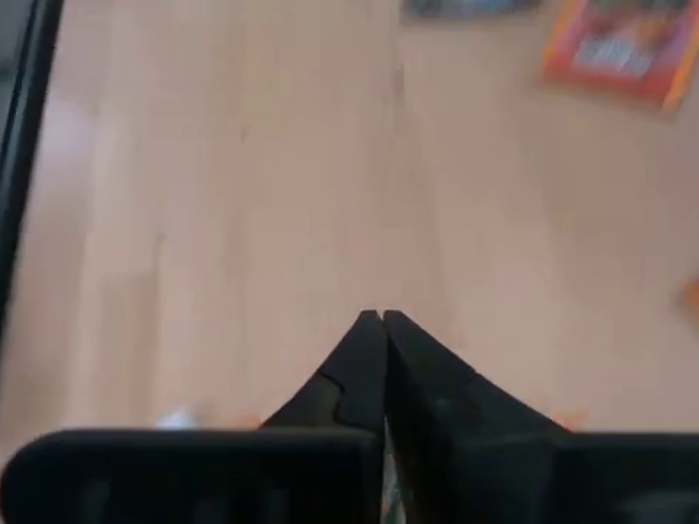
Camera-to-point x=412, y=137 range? Approx. 23.7 cm.
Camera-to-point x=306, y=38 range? Approx. 27.7 cm.
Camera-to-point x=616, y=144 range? Approx. 21.3 cm.
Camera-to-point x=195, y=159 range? Approx. 26.2 cm.
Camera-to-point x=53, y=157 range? Approx. 28.9 cm.
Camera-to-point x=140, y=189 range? Approx. 26.3 cm.
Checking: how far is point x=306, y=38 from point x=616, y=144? Approx. 17.7 cm.
